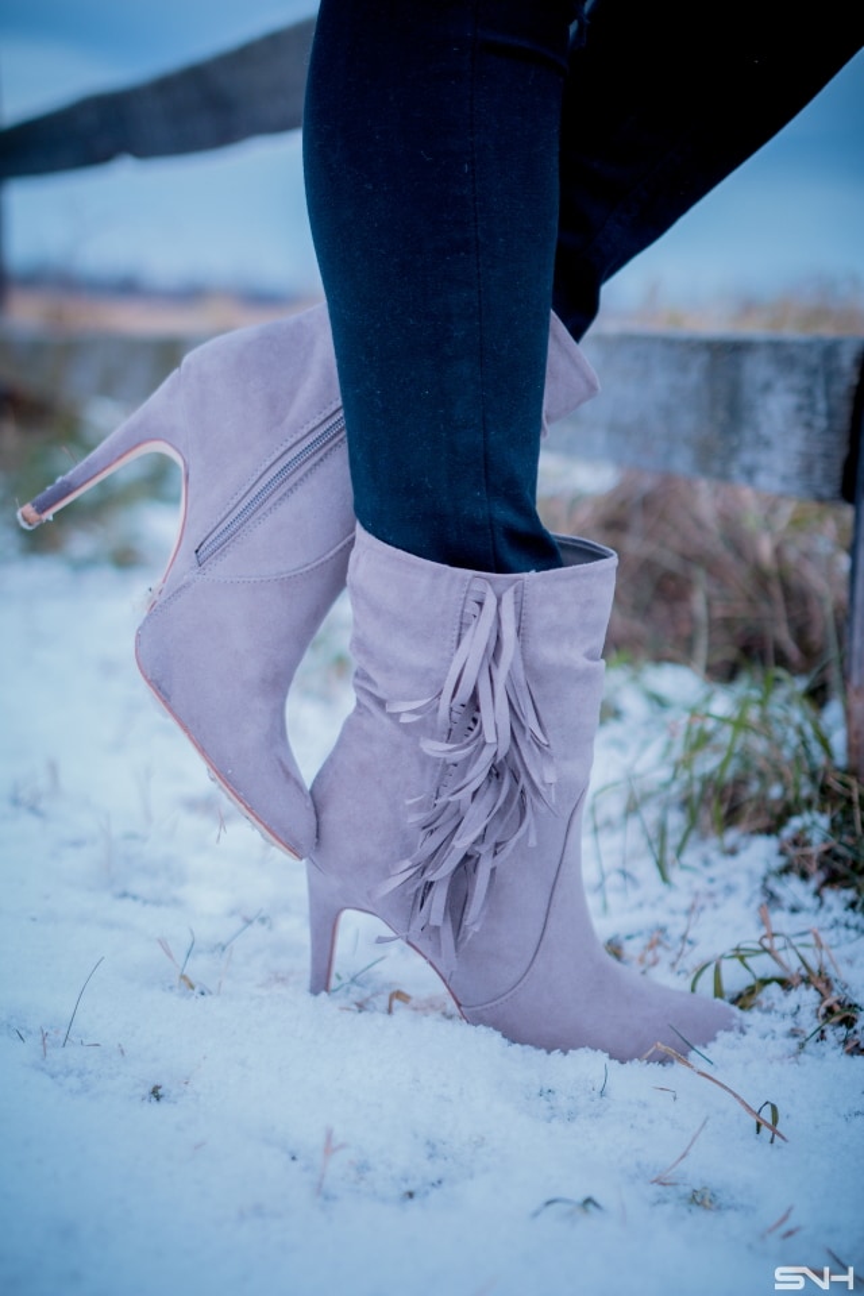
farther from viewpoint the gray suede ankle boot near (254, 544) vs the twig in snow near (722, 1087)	gray suede ankle boot
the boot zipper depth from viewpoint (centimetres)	51
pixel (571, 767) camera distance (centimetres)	49
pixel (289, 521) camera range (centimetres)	51
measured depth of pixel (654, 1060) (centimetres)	50
